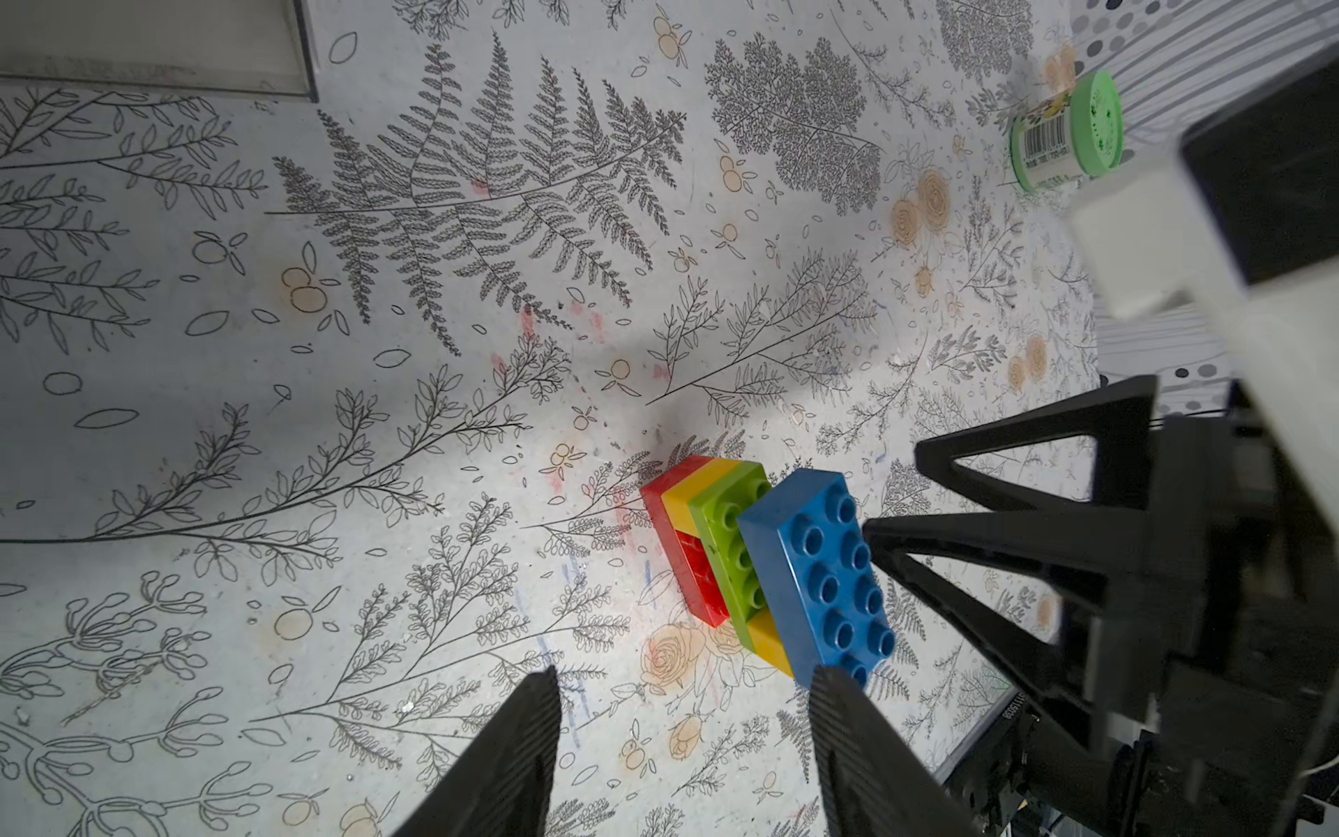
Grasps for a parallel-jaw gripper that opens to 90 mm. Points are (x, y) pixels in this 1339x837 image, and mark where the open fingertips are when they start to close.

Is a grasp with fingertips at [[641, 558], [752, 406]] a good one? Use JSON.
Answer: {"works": false, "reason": "slips"}

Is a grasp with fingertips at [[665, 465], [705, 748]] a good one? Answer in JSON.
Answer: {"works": false, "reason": "misses"}

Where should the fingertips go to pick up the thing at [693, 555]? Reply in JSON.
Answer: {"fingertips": [[690, 622], [851, 521]]}

